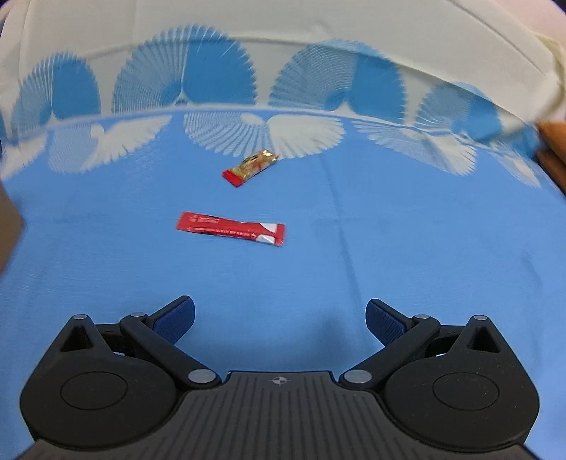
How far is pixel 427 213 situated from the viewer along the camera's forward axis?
277 millimetres

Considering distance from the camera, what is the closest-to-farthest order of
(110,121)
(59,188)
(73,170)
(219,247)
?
(219,247) → (59,188) → (73,170) → (110,121)

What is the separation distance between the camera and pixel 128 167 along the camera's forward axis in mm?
304

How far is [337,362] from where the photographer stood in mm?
163

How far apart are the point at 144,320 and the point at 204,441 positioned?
2.64 inches

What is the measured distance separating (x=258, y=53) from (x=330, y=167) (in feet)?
0.81

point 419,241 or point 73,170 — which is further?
point 73,170

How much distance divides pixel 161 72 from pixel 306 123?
271 mm

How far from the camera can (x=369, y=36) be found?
357 millimetres

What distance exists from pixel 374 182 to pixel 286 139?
5.61 inches

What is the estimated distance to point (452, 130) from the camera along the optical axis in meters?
0.46

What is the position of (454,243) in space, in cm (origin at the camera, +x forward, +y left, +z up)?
(24.7, -19.1, -0.7)

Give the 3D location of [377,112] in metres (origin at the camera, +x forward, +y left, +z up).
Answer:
(0.446, -0.186, 0.240)

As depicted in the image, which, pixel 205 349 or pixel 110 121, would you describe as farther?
pixel 110 121

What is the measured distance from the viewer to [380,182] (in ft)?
1.02

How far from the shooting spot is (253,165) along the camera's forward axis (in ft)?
0.97

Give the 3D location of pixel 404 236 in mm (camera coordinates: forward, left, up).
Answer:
(249, -125, 1)

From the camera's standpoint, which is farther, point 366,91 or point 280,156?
point 366,91

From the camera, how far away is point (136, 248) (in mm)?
216

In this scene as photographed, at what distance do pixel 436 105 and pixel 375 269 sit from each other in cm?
44.3

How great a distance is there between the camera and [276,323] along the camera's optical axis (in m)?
0.18

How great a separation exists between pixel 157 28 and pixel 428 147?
20.54 inches

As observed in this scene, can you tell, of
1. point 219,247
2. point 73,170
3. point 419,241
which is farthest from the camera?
point 73,170
